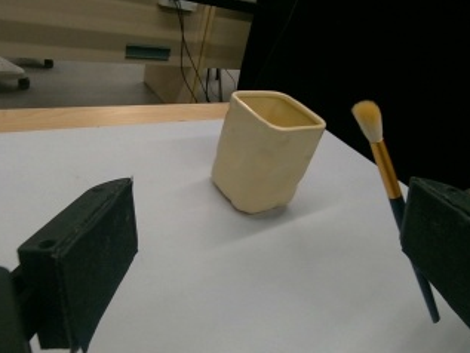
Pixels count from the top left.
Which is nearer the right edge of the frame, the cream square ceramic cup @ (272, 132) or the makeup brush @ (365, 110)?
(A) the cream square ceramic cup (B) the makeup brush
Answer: B
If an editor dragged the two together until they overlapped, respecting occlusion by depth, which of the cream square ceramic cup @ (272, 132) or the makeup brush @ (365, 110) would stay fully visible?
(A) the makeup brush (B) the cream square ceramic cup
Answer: A
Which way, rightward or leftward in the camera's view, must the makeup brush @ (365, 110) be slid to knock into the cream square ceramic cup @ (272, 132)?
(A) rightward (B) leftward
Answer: B
